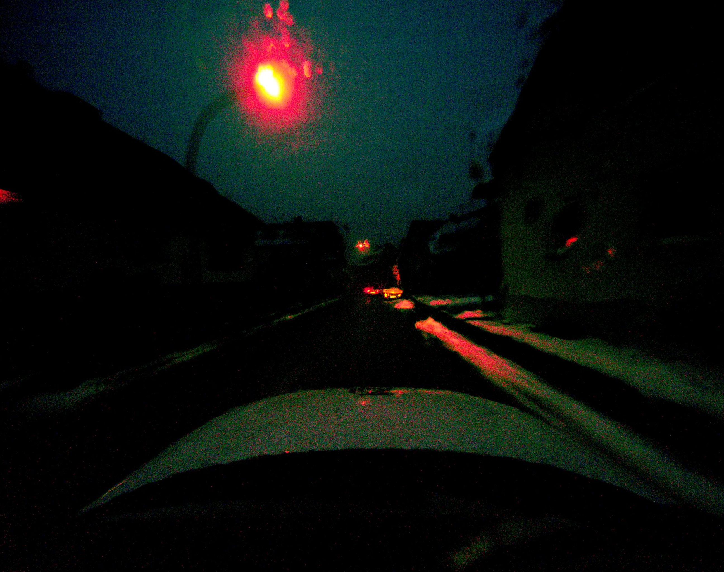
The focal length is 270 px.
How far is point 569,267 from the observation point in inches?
265

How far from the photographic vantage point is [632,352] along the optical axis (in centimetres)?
479

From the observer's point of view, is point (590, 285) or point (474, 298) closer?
point (590, 285)

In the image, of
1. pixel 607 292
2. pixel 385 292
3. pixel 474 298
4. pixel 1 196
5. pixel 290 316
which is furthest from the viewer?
pixel 385 292

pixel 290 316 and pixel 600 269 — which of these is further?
pixel 290 316

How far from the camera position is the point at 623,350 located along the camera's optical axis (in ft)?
16.2

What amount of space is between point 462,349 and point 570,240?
13.5ft

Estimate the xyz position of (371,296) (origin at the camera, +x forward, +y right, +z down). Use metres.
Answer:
(33.69, 0.49, 1.44)

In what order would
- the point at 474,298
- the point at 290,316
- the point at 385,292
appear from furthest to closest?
the point at 385,292, the point at 474,298, the point at 290,316

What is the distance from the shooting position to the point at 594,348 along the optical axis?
4972 mm

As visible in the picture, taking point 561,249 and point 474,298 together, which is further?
point 474,298

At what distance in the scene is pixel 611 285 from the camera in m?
5.77

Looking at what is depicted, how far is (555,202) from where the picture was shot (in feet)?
23.2

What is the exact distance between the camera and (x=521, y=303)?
840 centimetres

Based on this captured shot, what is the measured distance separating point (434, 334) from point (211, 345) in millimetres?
5977

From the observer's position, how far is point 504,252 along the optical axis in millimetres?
9006

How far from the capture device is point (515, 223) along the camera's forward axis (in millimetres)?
8440

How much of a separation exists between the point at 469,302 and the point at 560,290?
32.8 ft

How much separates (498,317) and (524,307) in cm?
140

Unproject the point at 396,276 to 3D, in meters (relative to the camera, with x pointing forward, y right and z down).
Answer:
(47.98, 5.18, -1.41)

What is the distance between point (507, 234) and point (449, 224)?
22.1 m

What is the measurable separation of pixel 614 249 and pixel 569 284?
4.36ft

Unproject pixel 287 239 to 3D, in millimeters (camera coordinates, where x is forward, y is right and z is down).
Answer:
(35869, -10614, -5890)
